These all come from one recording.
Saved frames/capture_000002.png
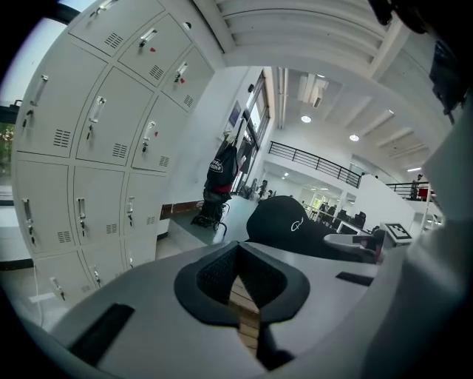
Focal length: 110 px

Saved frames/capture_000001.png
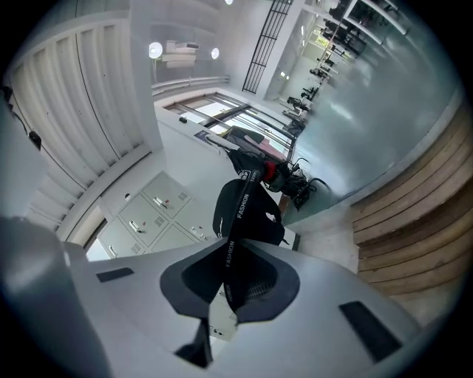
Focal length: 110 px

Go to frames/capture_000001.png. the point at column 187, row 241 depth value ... 30.0 inches
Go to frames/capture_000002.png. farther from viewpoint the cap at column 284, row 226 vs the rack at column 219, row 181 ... the rack
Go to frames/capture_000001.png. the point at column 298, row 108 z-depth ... 208.1 inches
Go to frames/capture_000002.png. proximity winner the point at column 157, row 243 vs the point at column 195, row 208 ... the point at column 157, row 243
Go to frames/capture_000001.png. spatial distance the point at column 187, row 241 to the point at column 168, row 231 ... 6.7 inches
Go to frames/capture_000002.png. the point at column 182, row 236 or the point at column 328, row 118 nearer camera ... the point at column 182, row 236
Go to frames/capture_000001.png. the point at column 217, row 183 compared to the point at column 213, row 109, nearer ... the point at column 217, row 183
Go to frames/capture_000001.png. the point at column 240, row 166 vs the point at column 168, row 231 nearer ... the point at column 168, row 231
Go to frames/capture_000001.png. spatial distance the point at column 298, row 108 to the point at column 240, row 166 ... 280.0 inches
